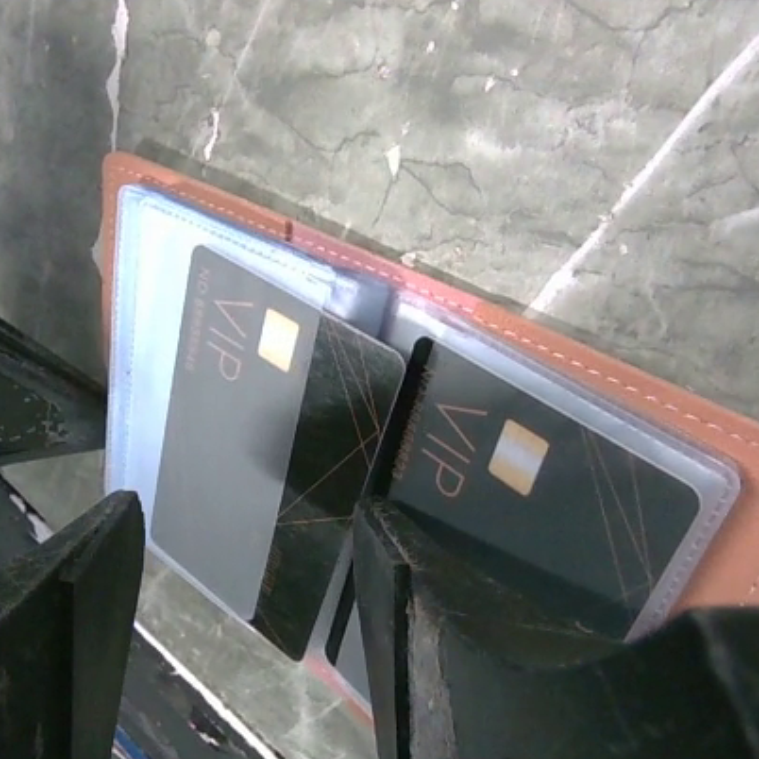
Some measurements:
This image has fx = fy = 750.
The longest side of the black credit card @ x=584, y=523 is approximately five centimetres.
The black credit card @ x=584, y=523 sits twelve centimetres from the camera.
